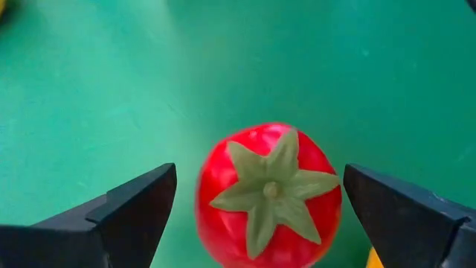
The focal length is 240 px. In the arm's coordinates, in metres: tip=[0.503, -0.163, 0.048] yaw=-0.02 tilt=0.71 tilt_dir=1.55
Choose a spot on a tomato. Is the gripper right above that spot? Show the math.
Tomato: pixel (268, 196)
Going straight down, the gripper lands at: (262, 178)
Gap right in the image ≈ 0.001 m
Gap up in the image ≈ -0.010 m
Image right, in the arm's axes = (cos(yaw), sin(yaw)) = (cos(-0.02), sin(-0.02)) = (1.000, -0.020)
Image up, in the arm's axes = (-sin(yaw), cos(yaw)) = (0.020, 1.000)
Move = gap right × image right + gap up × image up = 0.001 × (1.000, -0.020) + (-0.010) × (0.020, 1.000) = (0.001, -0.010) m
Goal = tip + move = (0.503, -0.163) + (0.001, -0.010) = (0.504, -0.173) m
Distance to move = √(0.001² + (-0.010)²) = 0.010 m
Lined up (within 0.02 m)? 0.010 < 0.02, so yes
